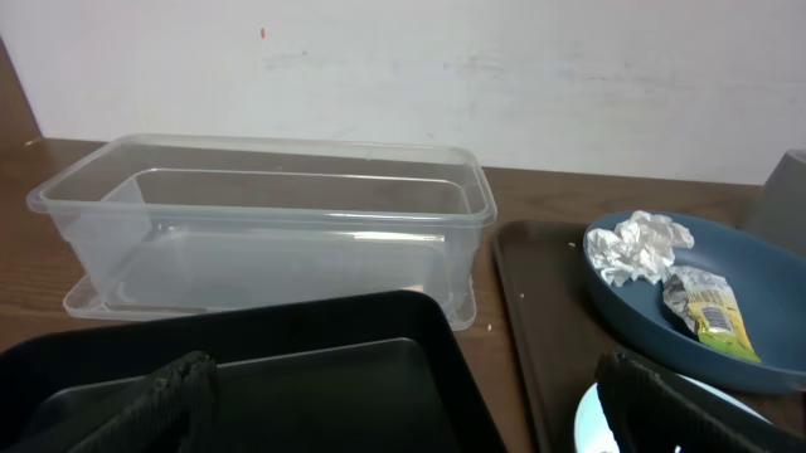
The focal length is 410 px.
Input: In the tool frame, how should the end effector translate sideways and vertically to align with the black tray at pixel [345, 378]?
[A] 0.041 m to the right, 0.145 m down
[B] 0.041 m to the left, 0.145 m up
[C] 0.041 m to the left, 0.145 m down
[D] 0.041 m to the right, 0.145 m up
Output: C
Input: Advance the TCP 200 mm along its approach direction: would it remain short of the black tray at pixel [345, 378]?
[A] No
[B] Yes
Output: A
